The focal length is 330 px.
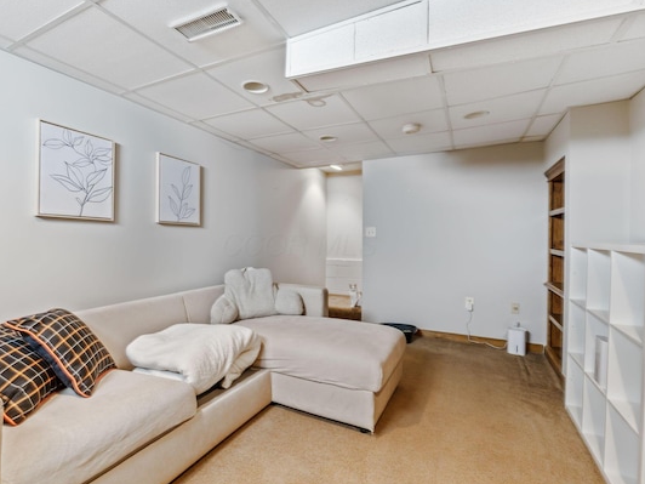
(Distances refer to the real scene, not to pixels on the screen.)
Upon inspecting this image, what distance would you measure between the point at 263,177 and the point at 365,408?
9.49 feet

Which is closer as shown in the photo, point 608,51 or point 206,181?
point 608,51

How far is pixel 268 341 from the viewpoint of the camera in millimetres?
2333

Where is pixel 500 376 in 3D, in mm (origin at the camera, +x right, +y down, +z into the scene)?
(1518, 1163, 2964)

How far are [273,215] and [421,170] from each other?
192 centimetres

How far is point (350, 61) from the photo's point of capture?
1.66 m

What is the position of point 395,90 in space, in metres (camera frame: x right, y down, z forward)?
(0.50, -1.06, 2.37)

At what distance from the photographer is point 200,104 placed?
2545 millimetres

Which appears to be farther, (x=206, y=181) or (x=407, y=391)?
(x=206, y=181)

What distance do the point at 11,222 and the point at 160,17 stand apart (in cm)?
142

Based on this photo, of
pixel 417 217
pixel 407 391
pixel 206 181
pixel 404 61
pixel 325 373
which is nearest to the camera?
pixel 404 61

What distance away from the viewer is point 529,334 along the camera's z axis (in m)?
3.67

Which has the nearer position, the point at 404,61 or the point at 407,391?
the point at 404,61

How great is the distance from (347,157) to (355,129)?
3.55 feet

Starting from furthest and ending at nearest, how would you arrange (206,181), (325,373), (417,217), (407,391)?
(417,217) > (206,181) > (407,391) > (325,373)

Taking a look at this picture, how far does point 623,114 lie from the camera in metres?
2.55

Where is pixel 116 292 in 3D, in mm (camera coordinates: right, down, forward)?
(-1526, 378, 2346)

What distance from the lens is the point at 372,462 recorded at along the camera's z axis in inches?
69.4

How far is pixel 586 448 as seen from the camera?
197 centimetres

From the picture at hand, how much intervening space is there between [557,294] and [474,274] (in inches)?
34.2

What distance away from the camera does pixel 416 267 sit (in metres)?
4.19

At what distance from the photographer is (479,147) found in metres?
3.88

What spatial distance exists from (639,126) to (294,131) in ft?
8.38
